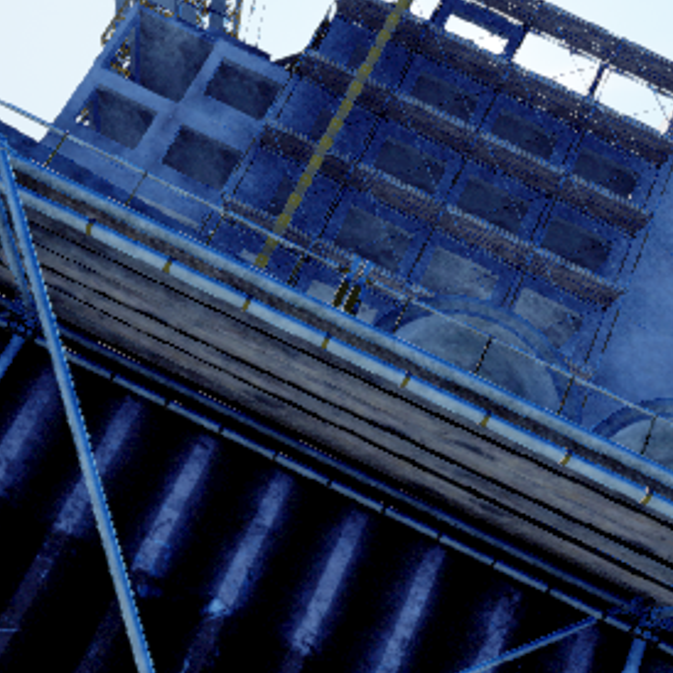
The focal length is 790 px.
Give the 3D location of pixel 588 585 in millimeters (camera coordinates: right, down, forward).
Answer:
(1442, 1464, 4535)

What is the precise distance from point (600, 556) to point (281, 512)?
68.8 inches

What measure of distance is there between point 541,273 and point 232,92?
16.7m

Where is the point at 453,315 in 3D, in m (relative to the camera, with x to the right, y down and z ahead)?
(0.82, -0.09, 6.03)

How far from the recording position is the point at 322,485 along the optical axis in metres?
4.76

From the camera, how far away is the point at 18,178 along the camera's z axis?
3.43 metres

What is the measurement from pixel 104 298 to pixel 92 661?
1940 millimetres

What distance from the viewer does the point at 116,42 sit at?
36737 mm

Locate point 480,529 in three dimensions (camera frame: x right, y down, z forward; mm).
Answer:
(822, 1144, 4557)

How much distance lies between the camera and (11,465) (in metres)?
4.28

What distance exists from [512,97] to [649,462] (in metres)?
38.1

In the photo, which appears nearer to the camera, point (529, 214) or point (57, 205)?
point (57, 205)

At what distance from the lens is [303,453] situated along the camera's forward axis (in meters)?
4.56

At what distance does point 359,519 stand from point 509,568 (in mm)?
897

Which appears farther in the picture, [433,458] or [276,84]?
[276,84]

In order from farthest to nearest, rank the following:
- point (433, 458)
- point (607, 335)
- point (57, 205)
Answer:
point (607, 335)
point (433, 458)
point (57, 205)

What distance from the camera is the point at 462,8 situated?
41271mm

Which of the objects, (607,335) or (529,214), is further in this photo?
(529,214)

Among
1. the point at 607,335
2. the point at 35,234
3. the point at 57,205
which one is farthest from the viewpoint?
the point at 607,335

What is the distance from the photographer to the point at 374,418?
398 cm

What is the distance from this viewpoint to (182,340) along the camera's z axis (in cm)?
410

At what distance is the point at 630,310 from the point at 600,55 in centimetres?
1264

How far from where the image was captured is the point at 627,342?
35031 mm
